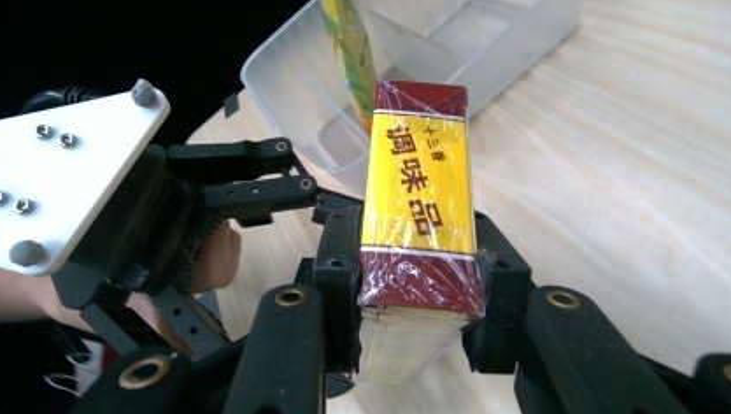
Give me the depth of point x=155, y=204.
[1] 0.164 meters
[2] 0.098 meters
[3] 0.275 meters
[1] 0.164 meters
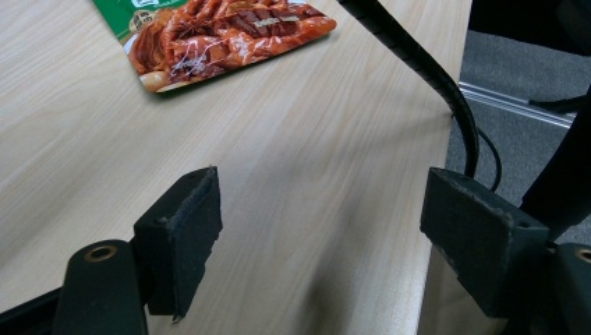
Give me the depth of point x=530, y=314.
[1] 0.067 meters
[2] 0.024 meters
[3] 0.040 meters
[1] 0.067 meters
